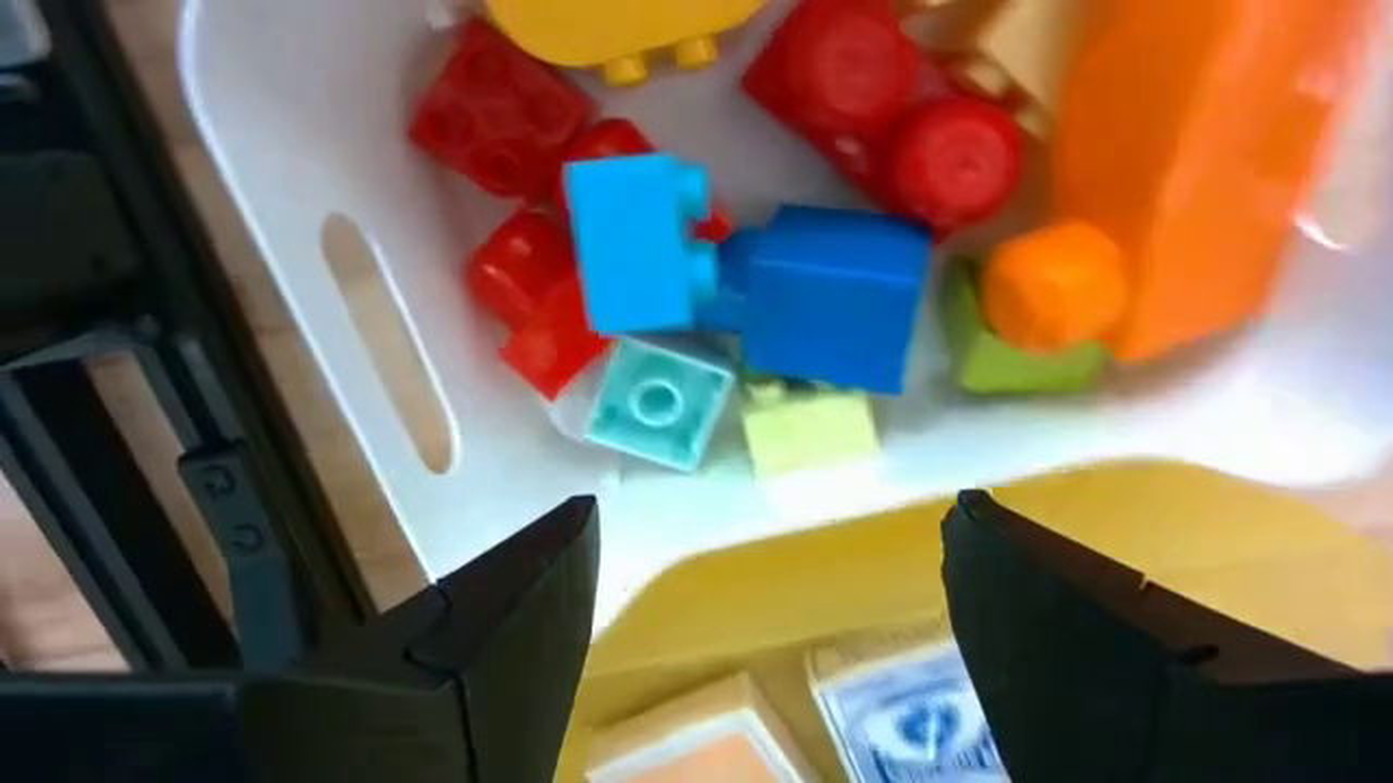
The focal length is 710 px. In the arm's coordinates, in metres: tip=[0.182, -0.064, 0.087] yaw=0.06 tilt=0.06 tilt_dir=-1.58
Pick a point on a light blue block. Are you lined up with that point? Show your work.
Light blue block: pixel (664, 388)
Where the gripper would land: (746, 364)
Error right in the picture ≈ -0.021 m
Error up in the picture ≈ -0.010 m
Picture right, in the arm's axes = (cos(yaw), sin(yaw)) = (cos(0.06), sin(0.06)) = (0.998, 0.060)
Picture up, in the arm's axes = (-sin(yaw), cos(yaw)) = (-0.060, 0.998)
Move = error right * picture right + error up * picture up = -0.021 * (0.998, 0.060) + (-0.010) * (-0.060, 0.998) = (-0.020, -0.011) m
Goal = tip + move = (0.182, -0.064) + (-0.020, -0.011) = (0.162, -0.075) m
Length of the move = sqrt((-0.020)^2 + (-0.011)^2) = 0.023 m
Lined up (within 0.02 m)? 0.023 >= 0.02, so no
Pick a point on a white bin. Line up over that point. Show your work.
White bin: pixel (1265, 409)
Where the gripper would land: (746, 364)
Error right in the picture ≈ 0.110 m
Error up in the picture ≈ -0.002 m
Picture right, in the arm's axes = (cos(yaw), sin(yaw)) = (cos(0.06), sin(0.06)) = (0.998, 0.060)
Picture up, in the arm's axes = (-sin(yaw), cos(yaw)) = (-0.060, 0.998)
Move = error right * picture right + error up * picture up = 0.110 * (0.998, 0.060) + (-0.002) * (-0.060, 0.998) = (0.110, 0.005) m
Goal = tip + move = (0.182, -0.064) + (0.110, 0.005) = (0.292, -0.059) m
Length of the move = sqrt(0.110^2 + 0.005^2) = 0.110 m
Lined up already (within 0.02 m)? 0.110 >= 0.02, so no
